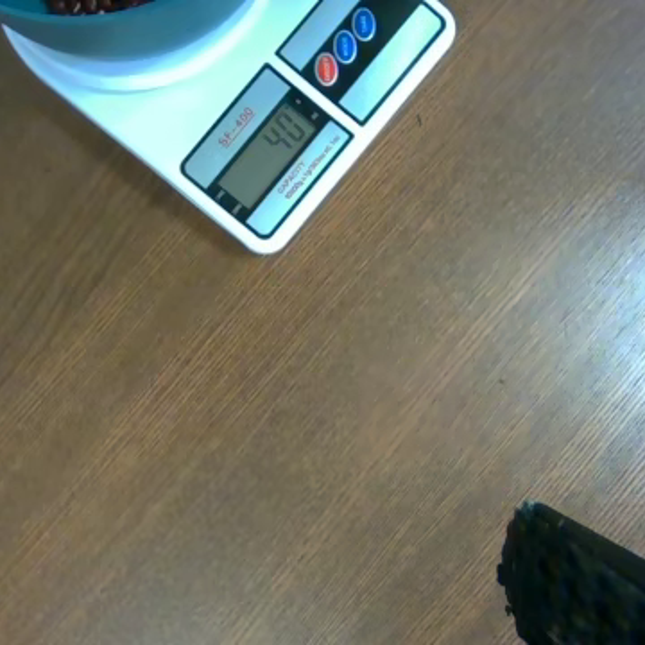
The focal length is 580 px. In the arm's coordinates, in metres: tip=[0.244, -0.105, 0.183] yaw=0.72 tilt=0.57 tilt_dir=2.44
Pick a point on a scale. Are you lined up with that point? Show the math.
Scale: at (249, 113)
Spot straight below the gripper: (279, 433)
Error right in the picture ~ -0.015 m
Error up in the picture ~ 0.154 m
Picture right, in the arm's axes = (cos(yaw), sin(yaw)) = (cos(0.72), sin(0.72)) = (0.752, 0.659)
Picture up, in the arm's axes = (-sin(yaw), cos(yaw)) = (-0.659, 0.752)
Move = error right * picture right + error up * picture up = -0.015 * (0.752, 0.659) + 0.154 * (-0.659, 0.752) = (-0.113, 0.106) m
New position = tip + move = (0.244, -0.105) + (-0.113, 0.106) = (0.131, 0.001) m
Distance to move = sqrt((-0.113)**2 + 0.106**2) = 0.155 m
Lined up (within 0.02 m)? 0.155 >= 0.02, so no
